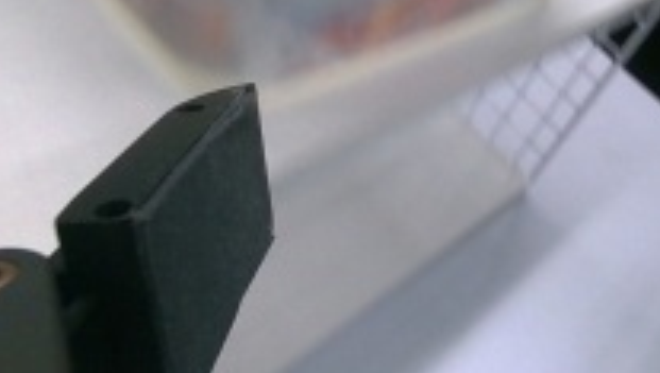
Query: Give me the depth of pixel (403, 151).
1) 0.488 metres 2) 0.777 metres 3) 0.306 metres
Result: 1
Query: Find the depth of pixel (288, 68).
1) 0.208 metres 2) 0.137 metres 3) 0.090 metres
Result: 1
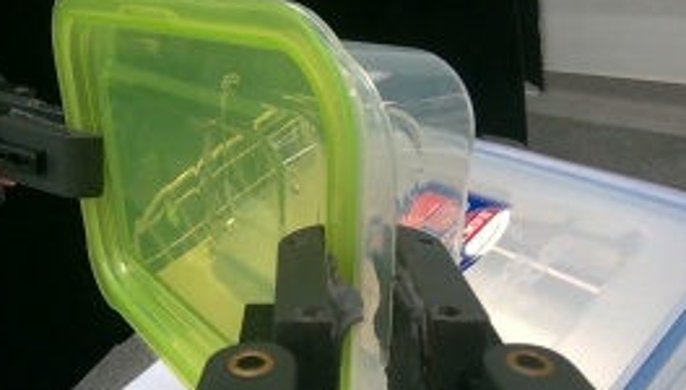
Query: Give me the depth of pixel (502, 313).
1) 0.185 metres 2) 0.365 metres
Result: 1
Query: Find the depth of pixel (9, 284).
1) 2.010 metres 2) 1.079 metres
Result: 2
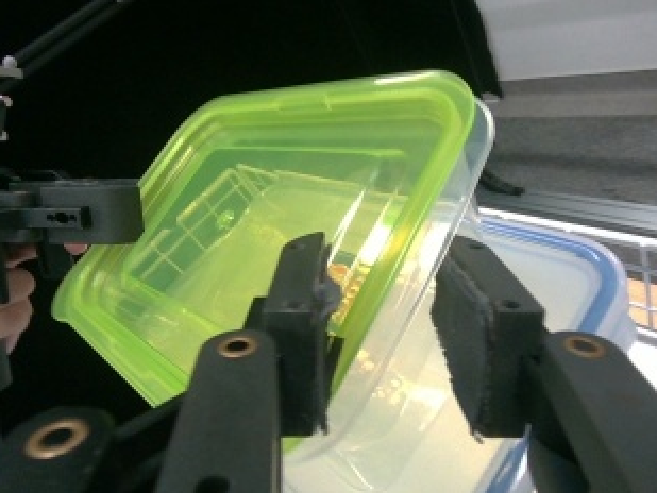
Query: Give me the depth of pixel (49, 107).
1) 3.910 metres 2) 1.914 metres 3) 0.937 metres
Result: 3
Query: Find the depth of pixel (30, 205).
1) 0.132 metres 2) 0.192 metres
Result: 2
